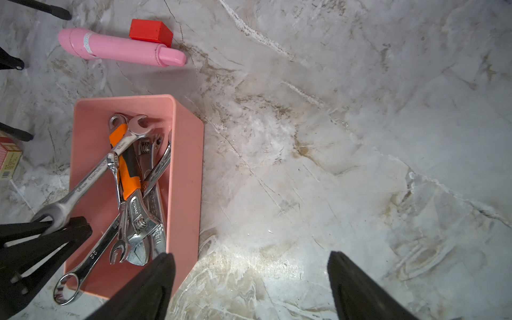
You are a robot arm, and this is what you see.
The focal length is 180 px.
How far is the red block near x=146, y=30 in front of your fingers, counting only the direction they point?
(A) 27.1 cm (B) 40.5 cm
A
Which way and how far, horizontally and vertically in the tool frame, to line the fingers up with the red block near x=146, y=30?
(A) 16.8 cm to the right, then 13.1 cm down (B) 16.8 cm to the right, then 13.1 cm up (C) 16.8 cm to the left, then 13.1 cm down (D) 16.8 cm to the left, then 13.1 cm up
D
